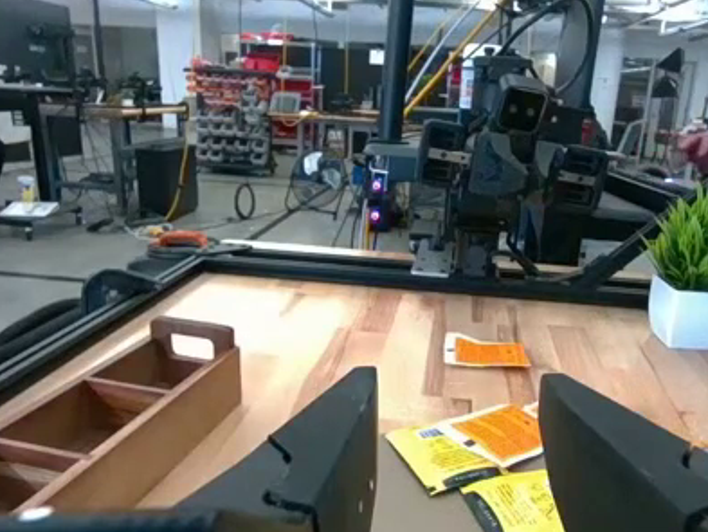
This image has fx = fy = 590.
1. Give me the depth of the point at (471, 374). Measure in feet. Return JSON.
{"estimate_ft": 1.6}
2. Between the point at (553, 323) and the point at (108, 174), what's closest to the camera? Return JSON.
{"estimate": "point at (553, 323)"}
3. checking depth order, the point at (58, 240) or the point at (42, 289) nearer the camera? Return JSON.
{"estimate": "point at (42, 289)"}
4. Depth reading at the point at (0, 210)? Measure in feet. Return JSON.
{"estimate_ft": 11.4}
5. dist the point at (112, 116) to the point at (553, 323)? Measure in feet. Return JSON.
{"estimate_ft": 11.7}
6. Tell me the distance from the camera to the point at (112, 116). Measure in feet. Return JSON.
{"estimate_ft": 11.9}
